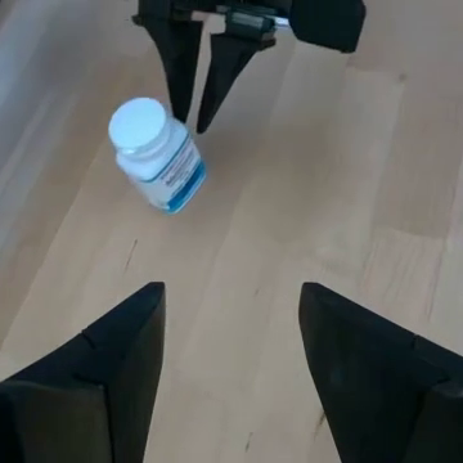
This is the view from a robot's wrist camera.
If the white bottle at <157, 153> were pushed directly away from the centre of the photo, which way would it move in the image, right or left?
left
Does the smooth white plastic cap at <140, 116> lie within pixel columns 0 to width / 2?
yes
